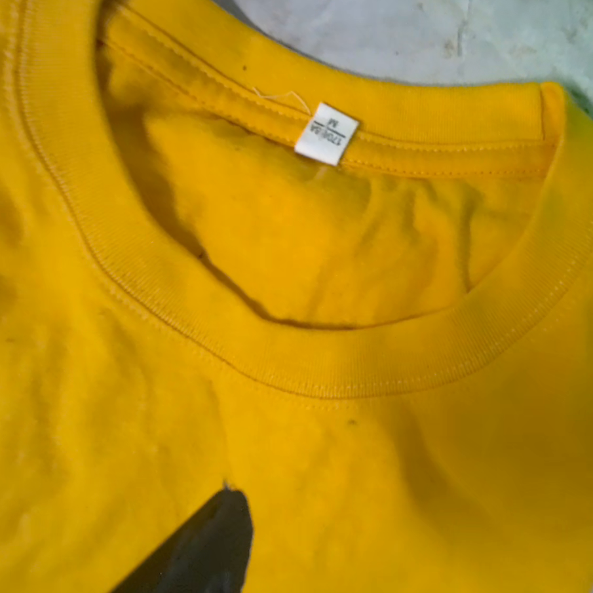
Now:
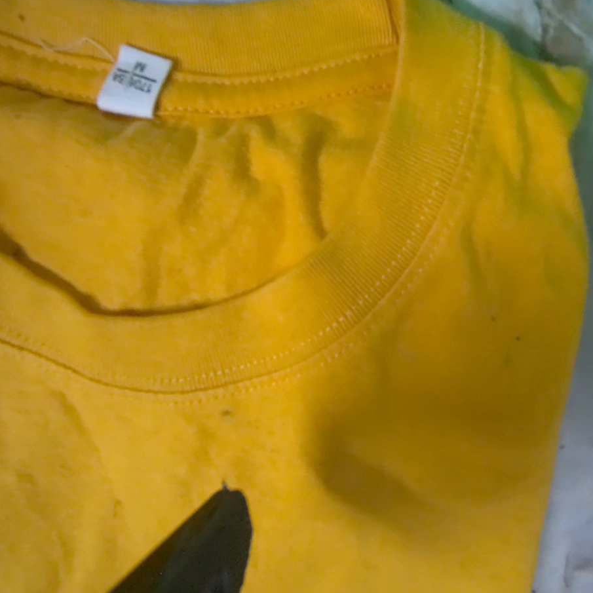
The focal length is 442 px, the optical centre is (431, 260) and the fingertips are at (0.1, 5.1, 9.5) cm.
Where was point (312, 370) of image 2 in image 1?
[438, 397]
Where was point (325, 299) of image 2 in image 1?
[463, 340]
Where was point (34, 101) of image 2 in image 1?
[244, 136]
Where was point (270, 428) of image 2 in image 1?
[386, 441]
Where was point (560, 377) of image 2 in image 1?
out of view
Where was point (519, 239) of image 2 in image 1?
out of view
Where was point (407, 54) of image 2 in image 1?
[561, 155]
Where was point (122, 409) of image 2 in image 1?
[262, 404]
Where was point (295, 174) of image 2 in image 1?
[454, 234]
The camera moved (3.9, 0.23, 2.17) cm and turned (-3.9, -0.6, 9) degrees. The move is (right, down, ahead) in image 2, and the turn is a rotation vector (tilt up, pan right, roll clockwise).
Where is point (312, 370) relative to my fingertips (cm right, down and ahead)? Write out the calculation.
Same point in image 1: (438, 397)
Lens distortion: small
Corrected for the turn = (438, 397) rotated by (3.9, 0.6, -9) degrees = (461, 362)
Disparity in x = 461 - 312 = 149 px
Pixels from centre = 461 - 431 = 30 px
Depth = (focal length * move right - pixels from centre * move ahead) / disparity = (442 * 3.9 - 30 * 2.17) / 149 = (1723.8 - 65.1) / 149 = 1658.7 / 149 = 11.1 cm
Right of the camera ~ -3.0 cm
Down from the camera ~ 2.6 cm
From the fingertips = (right, down, depth) - fingertips = (-3.0, 2.6, 11.1) - (0.1, 5.1, 9.5) = (-3.1, -2.5, 1.6) cm
Between the fingers? no
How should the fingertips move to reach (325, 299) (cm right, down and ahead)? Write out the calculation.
Same point in image 1: (463, 340)
Lens distortion: small
Corrected for the turn = (463, 340) rotated by (3.9, 0.6, -9) degrees = (477, 303)
Disparity in x = 477 - 325 = 152 px
Pixels from centre = 477 - 431 = 46 px
Depth = (focal length * move right - pixels from centre * move ahead) / disparity = (442 * 3.9 - 46 * 2.17) / 152 = (1723.8 - 99.82) / 152 = 1623.98 / 152 = 10.7 cm
Right of the camera = (x - centre x) * depth / focal length = (325 - 431) * 10.7 / 442 = -2.6 cm
Down from the camera = (y - centre y) * depth / focal length = (299 - 260) * 10.7 / 442 = 0.9 cm
From the fingertips = (right, down, depth) - fingertips = (-2.6, 0.9, 10.7) - (0.1, 5.1, 9.5) = (-2.7, -4.2, 1.2) cm
Between the fingers? no
